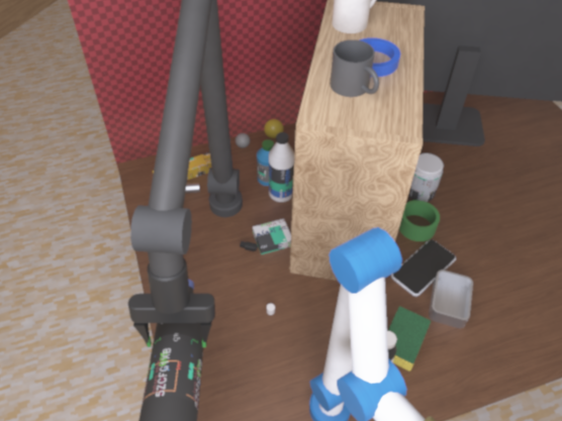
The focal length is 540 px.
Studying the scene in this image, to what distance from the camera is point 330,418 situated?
105.2 centimetres

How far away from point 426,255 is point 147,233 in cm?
79.4

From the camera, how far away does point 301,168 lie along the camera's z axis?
3.348 ft

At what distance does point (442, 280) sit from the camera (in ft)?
4.225

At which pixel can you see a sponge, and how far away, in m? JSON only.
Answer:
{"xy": [407, 336], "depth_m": 1.156}

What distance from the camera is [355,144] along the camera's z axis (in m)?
0.951

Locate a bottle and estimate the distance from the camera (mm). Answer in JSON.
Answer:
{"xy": [281, 169], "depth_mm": 1343}

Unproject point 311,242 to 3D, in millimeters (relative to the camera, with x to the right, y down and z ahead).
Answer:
(67, 70, 1193)

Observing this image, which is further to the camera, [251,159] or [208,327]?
[251,159]

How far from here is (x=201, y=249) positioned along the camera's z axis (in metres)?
1.337

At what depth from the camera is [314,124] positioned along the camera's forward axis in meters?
0.952

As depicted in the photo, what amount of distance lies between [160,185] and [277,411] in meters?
0.565

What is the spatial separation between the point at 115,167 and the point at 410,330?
206.2 cm

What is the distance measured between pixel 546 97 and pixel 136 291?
1722mm

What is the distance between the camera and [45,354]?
84.59 inches

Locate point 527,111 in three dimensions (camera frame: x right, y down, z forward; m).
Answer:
(0.759, -0.307, 1.688)

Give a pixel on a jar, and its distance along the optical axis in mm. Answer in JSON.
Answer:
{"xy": [426, 178], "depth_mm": 1371}

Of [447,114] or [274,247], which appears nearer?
[274,247]

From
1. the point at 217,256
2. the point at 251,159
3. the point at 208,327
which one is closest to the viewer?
the point at 208,327

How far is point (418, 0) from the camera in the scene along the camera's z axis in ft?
4.412
